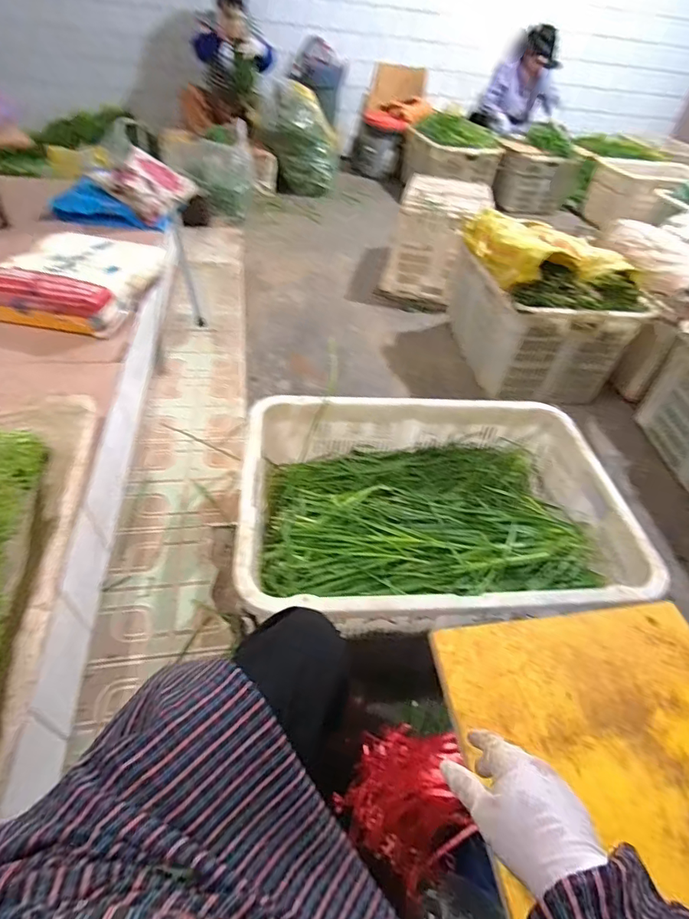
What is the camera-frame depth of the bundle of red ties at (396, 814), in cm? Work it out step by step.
Opposite edges: (454, 735), (360, 851)
Actual span parallel to the image plane ≈ 17.6 cm
Apparent span = √((454 - 360)² + (851 - 735)²) = 149 px
Focal length ≈ 470 px
Depth = focal length × actual span / apparent span = 470 × 17.6 / 149 = 55.5 cm
